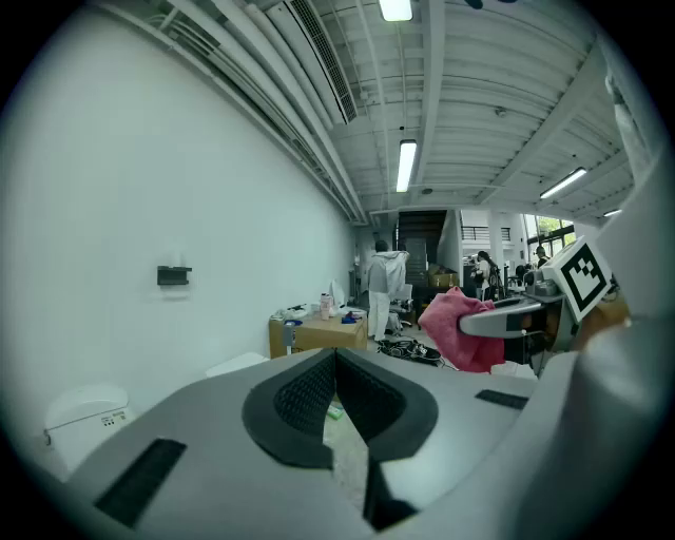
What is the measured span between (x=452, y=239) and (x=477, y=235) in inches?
28.46

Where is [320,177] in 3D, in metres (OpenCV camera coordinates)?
(-0.224, -1.384, 2.156)

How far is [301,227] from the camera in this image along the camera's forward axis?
1915 millimetres

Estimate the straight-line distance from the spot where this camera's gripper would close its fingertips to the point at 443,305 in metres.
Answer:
0.174

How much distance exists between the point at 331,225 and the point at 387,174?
1.308m

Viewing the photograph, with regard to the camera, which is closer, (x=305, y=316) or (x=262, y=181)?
(x=262, y=181)

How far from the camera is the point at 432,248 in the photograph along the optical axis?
14.446ft

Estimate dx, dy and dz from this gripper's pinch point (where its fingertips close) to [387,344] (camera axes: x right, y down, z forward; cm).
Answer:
(75.5, 101.7, 203.7)

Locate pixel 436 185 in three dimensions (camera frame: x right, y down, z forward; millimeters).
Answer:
(1881, -1610, 2478)

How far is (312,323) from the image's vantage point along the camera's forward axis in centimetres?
137.4

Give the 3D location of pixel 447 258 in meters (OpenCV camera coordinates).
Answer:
(3.006, -0.328, 3.750)

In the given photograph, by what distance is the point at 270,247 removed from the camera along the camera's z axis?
4.605 feet

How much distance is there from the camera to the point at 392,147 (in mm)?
1878

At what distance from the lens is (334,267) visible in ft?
10.033

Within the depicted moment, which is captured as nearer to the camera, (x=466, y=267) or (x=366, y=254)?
(x=466, y=267)

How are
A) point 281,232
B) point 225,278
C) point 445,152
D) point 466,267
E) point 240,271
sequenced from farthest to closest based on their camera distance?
point 466,267 > point 445,152 > point 281,232 > point 240,271 > point 225,278

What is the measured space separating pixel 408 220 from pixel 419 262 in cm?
128.9

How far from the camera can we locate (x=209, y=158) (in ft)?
2.454

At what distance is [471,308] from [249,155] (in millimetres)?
1626

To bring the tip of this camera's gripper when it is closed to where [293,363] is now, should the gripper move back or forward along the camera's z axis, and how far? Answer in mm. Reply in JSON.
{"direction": "back", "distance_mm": 24}

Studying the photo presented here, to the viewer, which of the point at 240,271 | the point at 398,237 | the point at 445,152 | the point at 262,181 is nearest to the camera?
the point at 240,271

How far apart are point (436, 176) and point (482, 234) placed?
220.6cm

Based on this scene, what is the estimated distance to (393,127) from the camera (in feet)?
5.037

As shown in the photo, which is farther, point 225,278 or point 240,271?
point 240,271

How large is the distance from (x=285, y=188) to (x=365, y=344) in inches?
71.14

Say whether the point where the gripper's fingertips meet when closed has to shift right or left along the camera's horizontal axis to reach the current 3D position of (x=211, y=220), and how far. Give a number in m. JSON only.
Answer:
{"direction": "left", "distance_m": 0.794}

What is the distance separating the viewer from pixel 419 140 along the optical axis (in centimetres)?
160.2
